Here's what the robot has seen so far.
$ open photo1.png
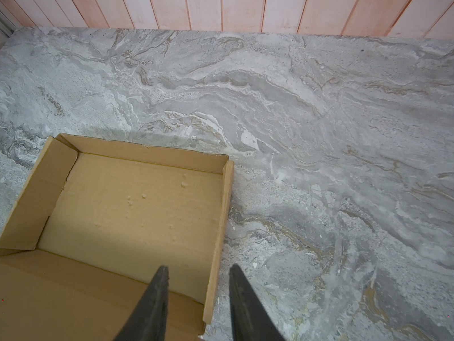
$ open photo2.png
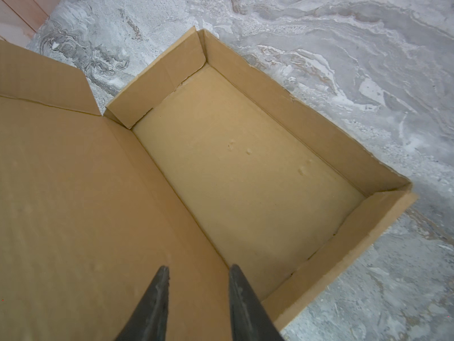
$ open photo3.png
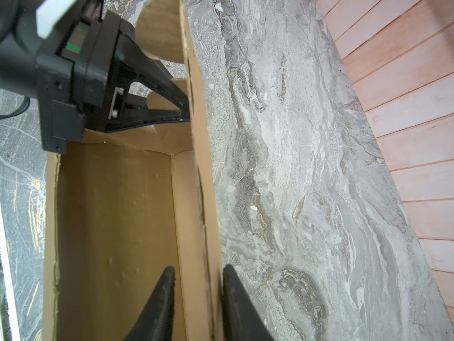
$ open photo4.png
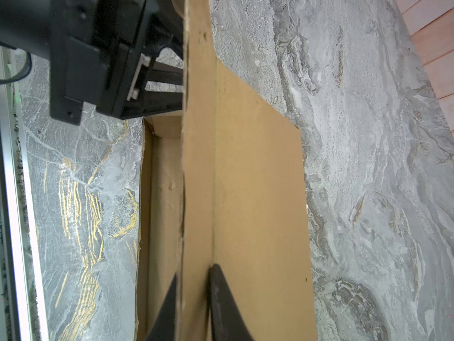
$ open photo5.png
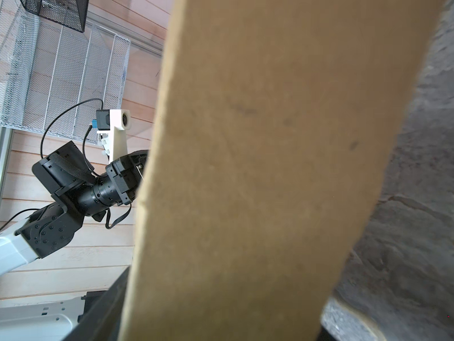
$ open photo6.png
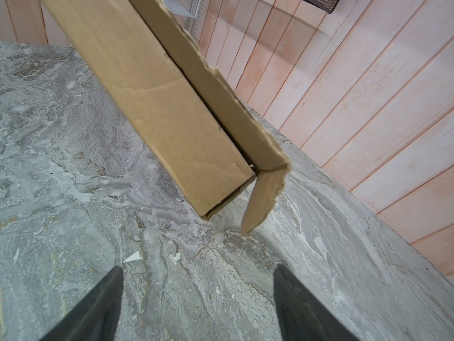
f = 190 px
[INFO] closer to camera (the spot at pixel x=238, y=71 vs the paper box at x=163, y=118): paper box at x=163, y=118
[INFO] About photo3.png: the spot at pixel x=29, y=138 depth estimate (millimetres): 212
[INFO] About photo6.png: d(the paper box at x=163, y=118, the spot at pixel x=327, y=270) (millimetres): 325
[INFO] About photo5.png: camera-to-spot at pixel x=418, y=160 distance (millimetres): 122
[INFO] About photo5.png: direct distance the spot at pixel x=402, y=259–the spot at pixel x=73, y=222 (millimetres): 384
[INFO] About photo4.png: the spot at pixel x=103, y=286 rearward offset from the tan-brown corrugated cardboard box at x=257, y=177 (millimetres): 42
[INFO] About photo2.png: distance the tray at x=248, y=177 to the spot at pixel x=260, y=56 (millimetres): 173
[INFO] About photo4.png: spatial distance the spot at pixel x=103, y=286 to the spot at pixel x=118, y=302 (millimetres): 23
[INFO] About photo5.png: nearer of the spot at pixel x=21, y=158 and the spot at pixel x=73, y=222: spot at pixel x=73, y=222
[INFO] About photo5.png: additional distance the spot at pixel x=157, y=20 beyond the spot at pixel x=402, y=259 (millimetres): 479
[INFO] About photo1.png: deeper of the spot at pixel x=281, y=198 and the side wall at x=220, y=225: spot at pixel x=281, y=198
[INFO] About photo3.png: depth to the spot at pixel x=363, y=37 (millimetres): 489
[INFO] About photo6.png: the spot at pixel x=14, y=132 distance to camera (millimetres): 233
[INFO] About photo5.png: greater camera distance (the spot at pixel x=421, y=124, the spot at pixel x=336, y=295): spot at pixel x=336, y=295
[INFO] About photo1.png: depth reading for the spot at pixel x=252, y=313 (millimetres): 67
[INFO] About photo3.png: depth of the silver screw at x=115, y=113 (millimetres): 131
